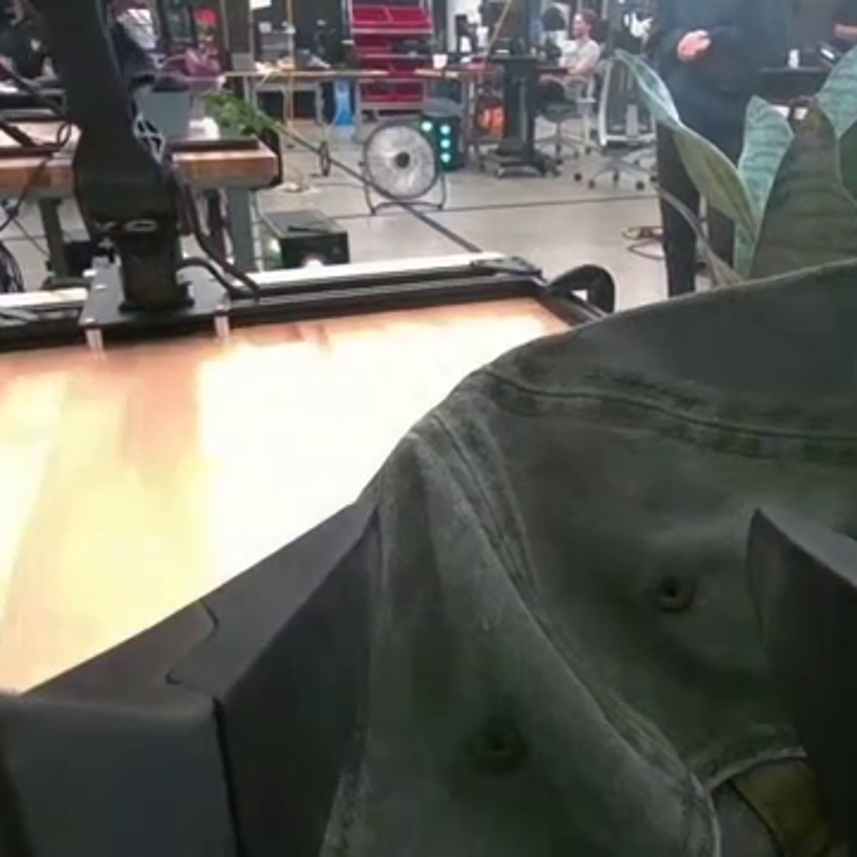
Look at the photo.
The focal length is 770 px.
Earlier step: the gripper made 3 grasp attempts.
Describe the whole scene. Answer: A dark green fabric item with stitched seams and eyelets fills the foreground, with dark gripper jaws on either side of it. Behind it is a brightly lit wooden table with a black robot arm mounted at its far edge. Farther back is a large workshop with a floor fan, desks, red shelving, leafy plants and a few people.
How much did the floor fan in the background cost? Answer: I can't tell the fan's price from a photo.
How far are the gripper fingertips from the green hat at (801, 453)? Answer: 8.4 cm.
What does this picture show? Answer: It shows a close view of a dark green stitched fabric item by a robot gripper, with a bright wooden table and a busy workshop behind it.
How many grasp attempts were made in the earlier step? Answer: The gripper made 3 grasp attempts.
